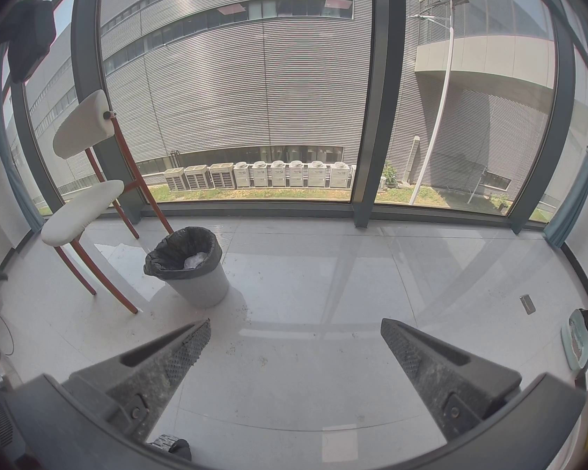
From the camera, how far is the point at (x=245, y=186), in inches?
around 39.4 in
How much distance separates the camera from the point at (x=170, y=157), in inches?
around 34.5 in
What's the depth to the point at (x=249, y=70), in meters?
around 0.601 m
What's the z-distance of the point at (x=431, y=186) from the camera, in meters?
around 0.893 m
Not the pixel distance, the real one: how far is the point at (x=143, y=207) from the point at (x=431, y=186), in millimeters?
around 1888 mm
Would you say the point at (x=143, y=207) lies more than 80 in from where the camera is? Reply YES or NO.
NO
